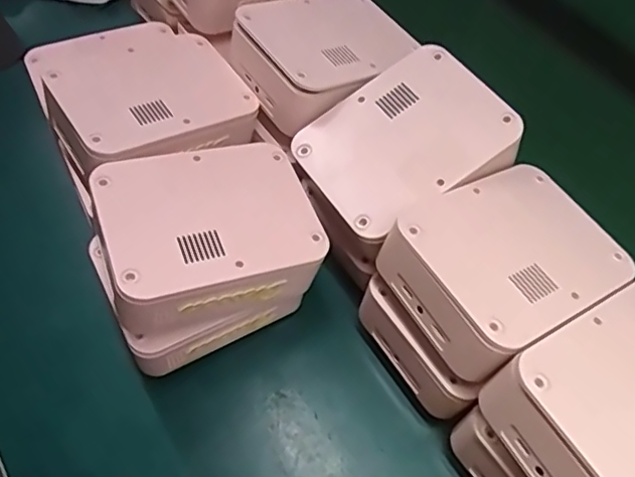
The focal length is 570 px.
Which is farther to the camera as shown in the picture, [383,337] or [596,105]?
[596,105]

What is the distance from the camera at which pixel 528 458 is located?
0.287m

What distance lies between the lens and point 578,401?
0.892ft

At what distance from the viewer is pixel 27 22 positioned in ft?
1.947

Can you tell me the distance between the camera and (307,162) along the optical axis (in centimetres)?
37.7

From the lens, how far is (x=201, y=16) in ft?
1.471

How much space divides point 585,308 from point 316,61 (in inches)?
8.95

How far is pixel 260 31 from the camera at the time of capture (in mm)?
386

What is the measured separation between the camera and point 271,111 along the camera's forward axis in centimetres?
40.3

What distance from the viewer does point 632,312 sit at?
315 millimetres

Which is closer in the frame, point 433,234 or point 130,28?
point 433,234

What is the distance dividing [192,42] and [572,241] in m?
0.301

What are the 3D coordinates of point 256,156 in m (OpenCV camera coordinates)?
(-0.041, -0.054, 0.374)

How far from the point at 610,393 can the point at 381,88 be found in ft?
0.748

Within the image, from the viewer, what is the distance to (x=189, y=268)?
31.3cm

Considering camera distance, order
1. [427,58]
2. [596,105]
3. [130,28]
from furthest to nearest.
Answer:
[596,105] → [130,28] → [427,58]

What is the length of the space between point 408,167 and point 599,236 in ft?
0.405

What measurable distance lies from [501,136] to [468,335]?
0.429 feet

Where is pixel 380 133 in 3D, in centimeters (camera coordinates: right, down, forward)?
(4.2, -6.9, 37.2)

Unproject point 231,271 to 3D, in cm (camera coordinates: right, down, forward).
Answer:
(-4.9, 1.8, 32.0)

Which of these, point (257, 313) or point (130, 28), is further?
point (130, 28)

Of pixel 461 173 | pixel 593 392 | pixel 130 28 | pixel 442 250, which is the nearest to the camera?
pixel 593 392

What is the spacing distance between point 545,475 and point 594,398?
0.045 meters
